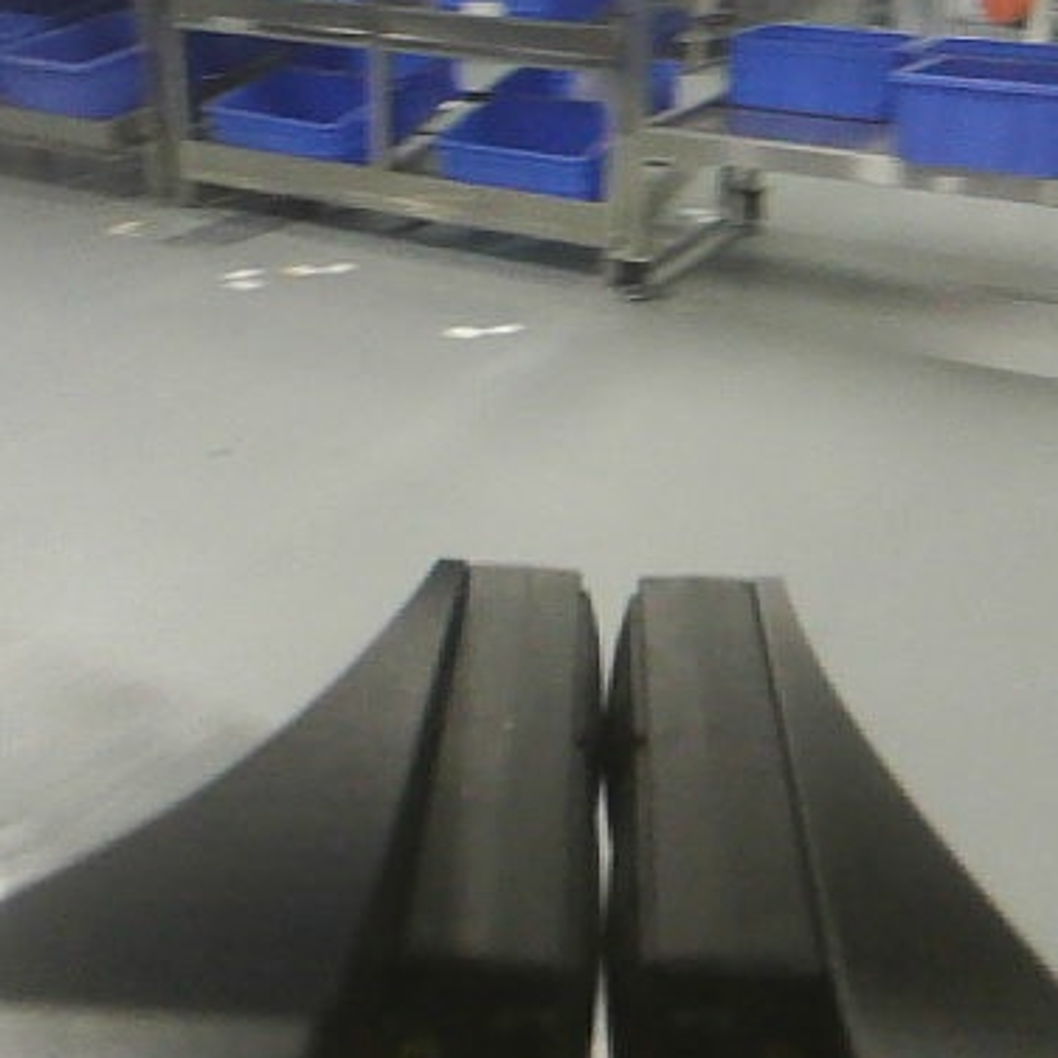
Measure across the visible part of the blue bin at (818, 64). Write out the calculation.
True span ≈ 18.5 cm
Endpoints: (813, 114), (823, 28)
Apparent span = √((823 − 813)² + (114 − 28)²) = 87 px
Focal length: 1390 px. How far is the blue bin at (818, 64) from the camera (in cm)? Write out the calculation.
Depth = focal length × true span ÷ apparent span = 1390 × 18.5 ÷ 87 = 295.6 cm
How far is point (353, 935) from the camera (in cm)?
6.9
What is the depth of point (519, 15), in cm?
301.4
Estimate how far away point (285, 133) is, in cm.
338.1
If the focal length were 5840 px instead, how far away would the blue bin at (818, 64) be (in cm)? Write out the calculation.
Depth = focal length × true span ÷ apparent span = 5840 × 18.5 ÷ 87 = 1241.8 cm
